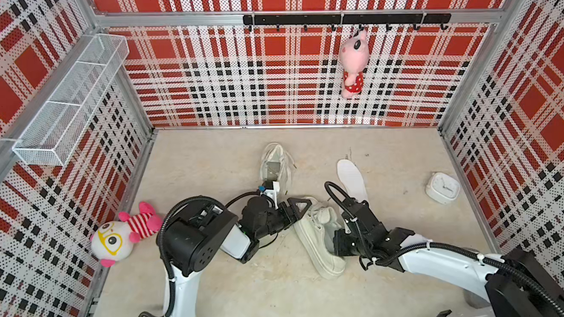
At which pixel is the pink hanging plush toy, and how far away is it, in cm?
(354, 51), 91.7 cm
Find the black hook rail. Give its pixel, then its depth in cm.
(305, 19), 89.6 cm
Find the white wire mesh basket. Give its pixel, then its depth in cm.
(66, 111), 75.3 cm
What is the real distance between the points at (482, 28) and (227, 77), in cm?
83.3
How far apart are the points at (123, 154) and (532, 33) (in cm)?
130.7
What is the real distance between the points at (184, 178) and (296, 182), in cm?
39.2
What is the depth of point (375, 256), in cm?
63.9
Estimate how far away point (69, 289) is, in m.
0.818
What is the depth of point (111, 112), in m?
1.041
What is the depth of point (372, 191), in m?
1.044
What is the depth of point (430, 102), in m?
1.186
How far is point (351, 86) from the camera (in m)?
1.005
